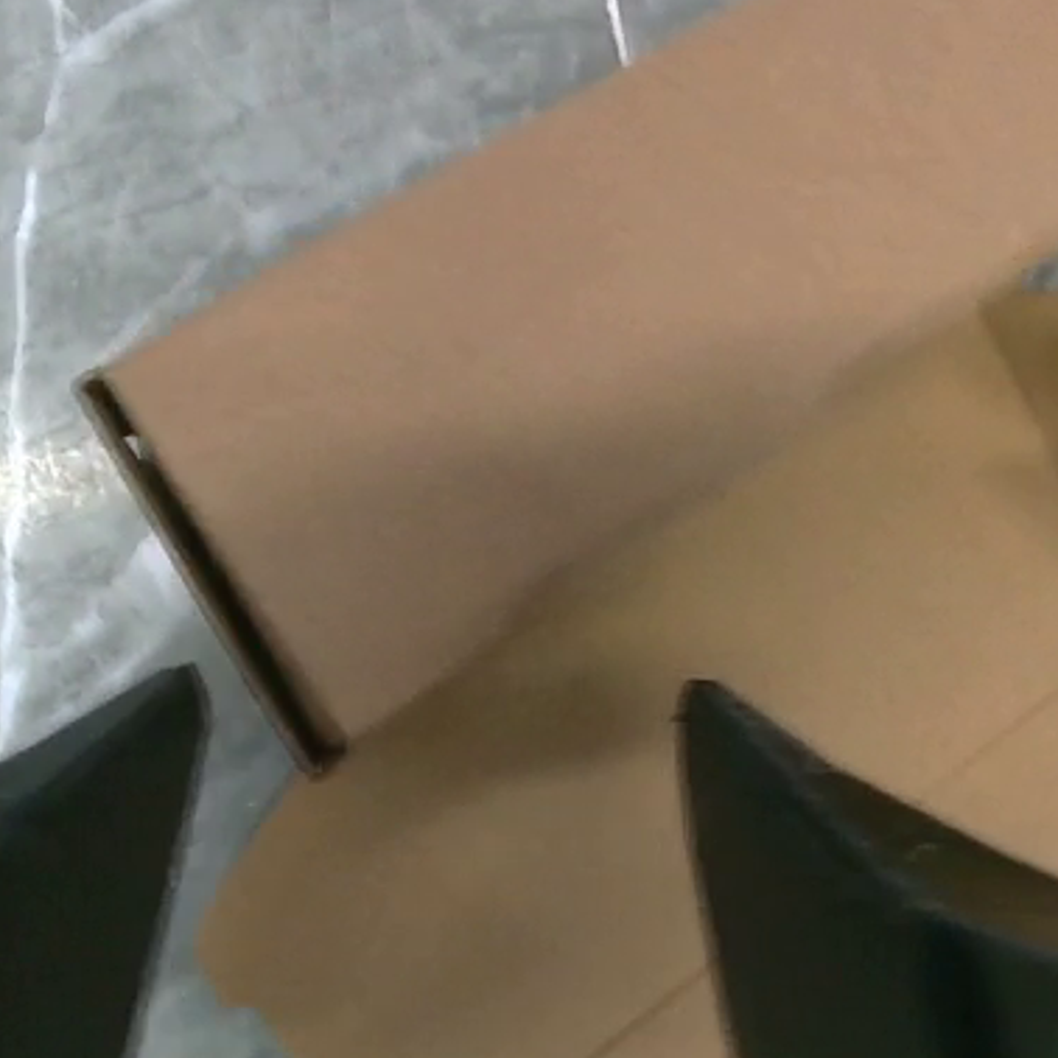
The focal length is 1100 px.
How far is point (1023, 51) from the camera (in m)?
0.135
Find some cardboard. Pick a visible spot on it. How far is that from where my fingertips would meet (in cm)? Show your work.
Where the fingertips would meet: at (436, 697), depth ~ 14.9 cm
Cardboard: at (580, 328), depth ~ 12.3 cm
Forward = object depth - fingertip depth = 12.3 - 14.9 = -2.6 cm
Right of the fingertips ~ 1.7 cm
Down from the fingertips ~ -4.4 cm
Total distance = sqrt(forward**2 + right**2 + down**2) = sqrt((-2.6)**2 + 1.7**2 + (-4.4)**2) = 5.4 cm
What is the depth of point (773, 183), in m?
0.128
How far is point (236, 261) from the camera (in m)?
0.208
